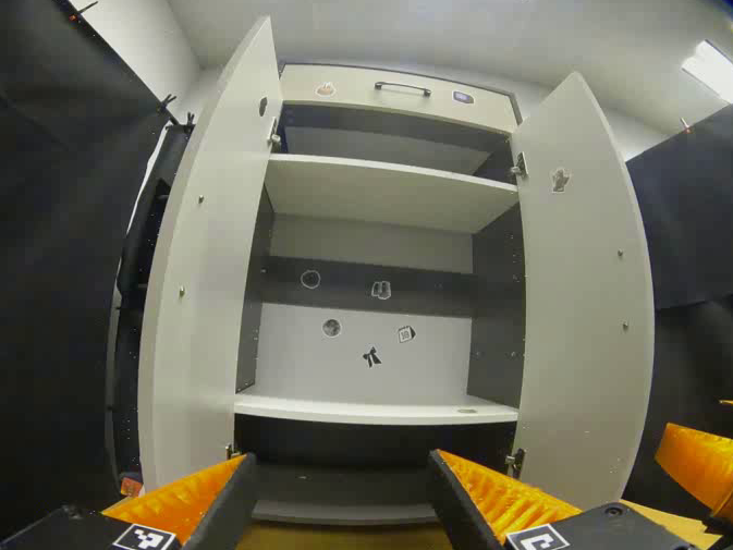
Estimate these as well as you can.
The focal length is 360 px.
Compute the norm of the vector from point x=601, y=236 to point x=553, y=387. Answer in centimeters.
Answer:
Estimated: 24.1 centimeters.
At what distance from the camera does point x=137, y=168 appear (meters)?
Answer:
Around 0.989 meters.
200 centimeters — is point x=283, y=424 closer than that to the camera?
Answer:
Yes
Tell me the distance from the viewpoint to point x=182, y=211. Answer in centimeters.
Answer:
That's 25.1 centimeters.
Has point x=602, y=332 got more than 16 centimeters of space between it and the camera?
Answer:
Yes
